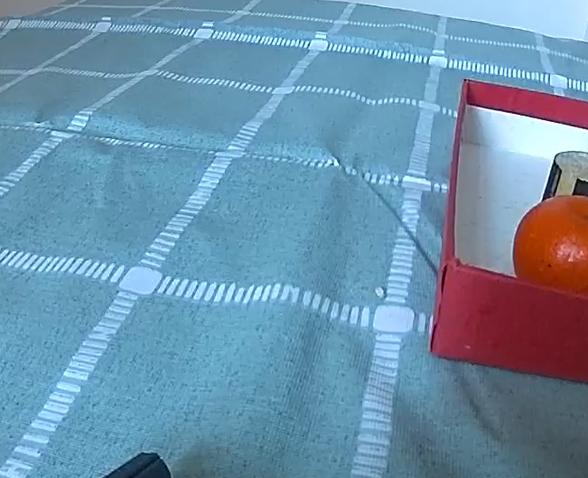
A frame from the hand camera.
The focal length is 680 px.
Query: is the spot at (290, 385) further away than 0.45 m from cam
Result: no
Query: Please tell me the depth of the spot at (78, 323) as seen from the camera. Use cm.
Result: around 20.8 cm
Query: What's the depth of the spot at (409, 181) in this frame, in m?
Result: around 0.303 m
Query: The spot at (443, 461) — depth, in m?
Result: around 0.164 m
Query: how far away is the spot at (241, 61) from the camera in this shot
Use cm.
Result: around 45.0 cm
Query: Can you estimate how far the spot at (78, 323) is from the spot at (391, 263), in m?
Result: around 0.112 m
